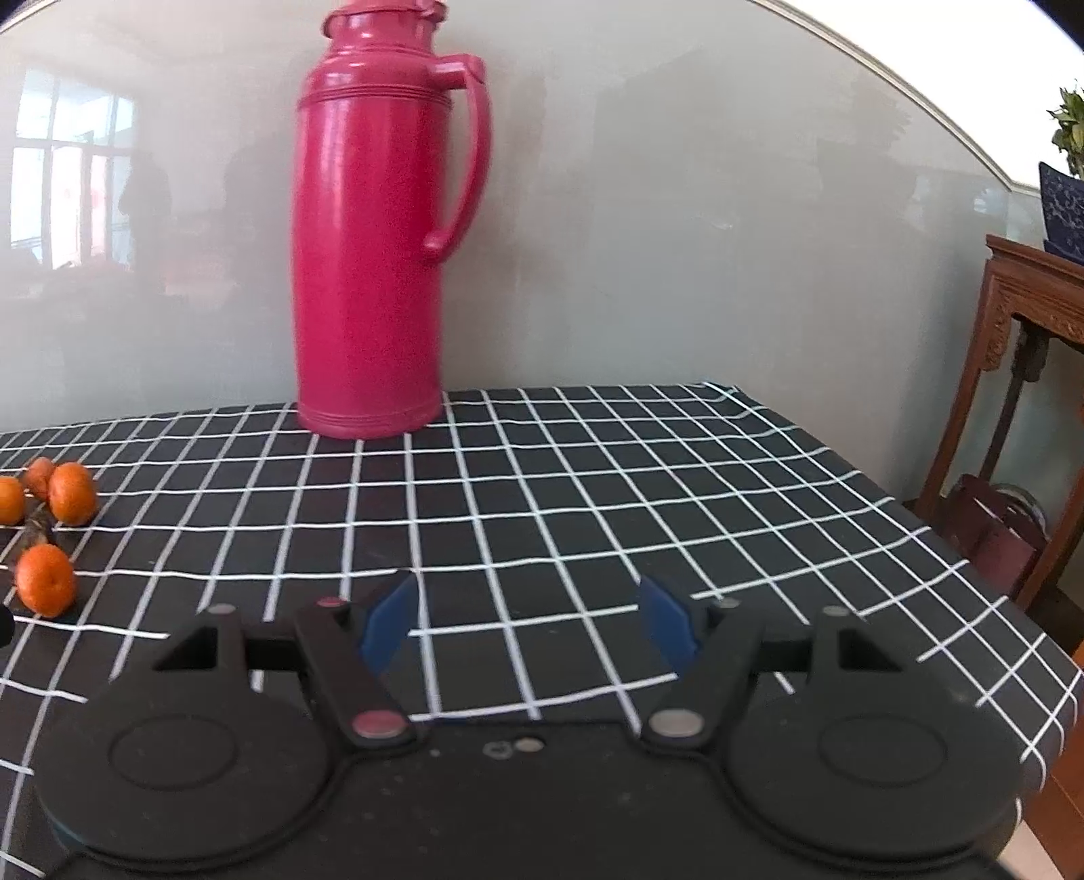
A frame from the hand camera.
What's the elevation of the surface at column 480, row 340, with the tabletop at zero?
4.6 cm
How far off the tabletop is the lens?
17.7 cm
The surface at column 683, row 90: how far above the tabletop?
35.4 cm
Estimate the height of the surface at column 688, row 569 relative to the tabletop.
0.0 cm
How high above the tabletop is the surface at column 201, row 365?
3.8 cm
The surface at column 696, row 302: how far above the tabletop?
9.9 cm
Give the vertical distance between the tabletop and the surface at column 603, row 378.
0.0 cm
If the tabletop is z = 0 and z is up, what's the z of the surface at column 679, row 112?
32.5 cm
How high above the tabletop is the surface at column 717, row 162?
27.4 cm
